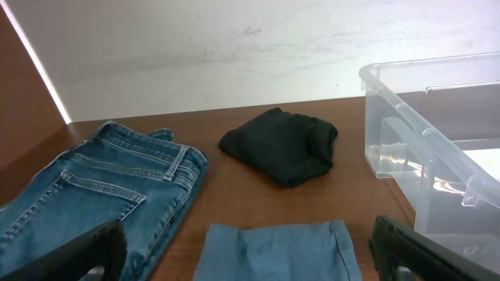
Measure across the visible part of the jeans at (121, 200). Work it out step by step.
Actual span ≈ 22.8 cm
Endpoints: (18, 197), (190, 202)
Span in the image = √((190 − 18)² + (202 − 197)²) = 172 px
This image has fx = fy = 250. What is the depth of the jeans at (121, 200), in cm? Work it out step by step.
Depth = focal length × actual span ÷ span in the image = 250 × 22.8 ÷ 172 = 33.1 cm
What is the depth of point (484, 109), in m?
0.362
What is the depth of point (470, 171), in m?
0.170
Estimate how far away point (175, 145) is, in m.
0.393
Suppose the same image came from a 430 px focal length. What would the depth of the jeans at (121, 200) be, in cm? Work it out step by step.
Depth = focal length × actual span ÷ span in the image = 430 × 22.8 ÷ 172 = 57.0 cm
